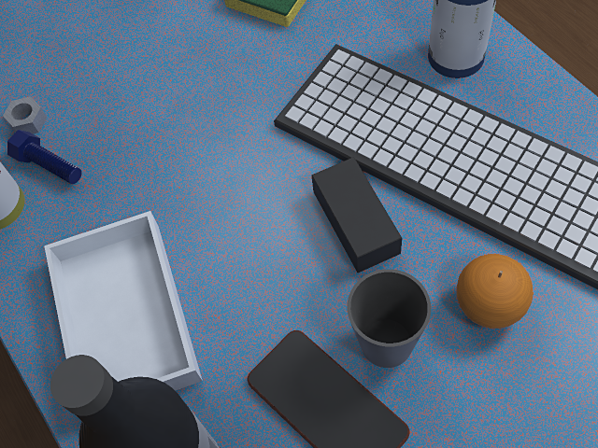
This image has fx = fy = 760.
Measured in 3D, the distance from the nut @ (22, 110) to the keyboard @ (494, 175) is 54.3 cm.
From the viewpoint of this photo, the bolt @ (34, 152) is 84.2 cm away.
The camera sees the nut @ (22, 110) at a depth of 89.2 cm.
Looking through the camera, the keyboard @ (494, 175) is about 78.9 cm away.
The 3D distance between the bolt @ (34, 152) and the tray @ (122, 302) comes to 20.8 cm.
